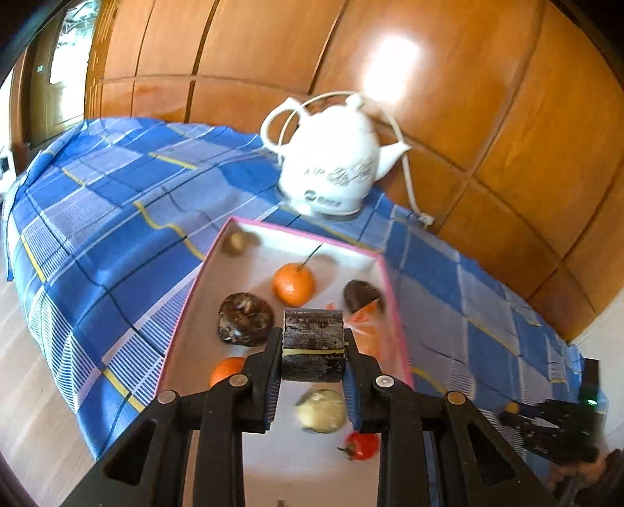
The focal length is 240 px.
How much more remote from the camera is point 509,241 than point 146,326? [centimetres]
26.3 centimeters
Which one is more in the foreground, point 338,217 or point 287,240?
Point 287,240
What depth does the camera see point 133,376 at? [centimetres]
13.6 centimeters
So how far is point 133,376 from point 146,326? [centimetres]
4.8 centimeters
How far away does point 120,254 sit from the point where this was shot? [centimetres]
20.5 centimeters
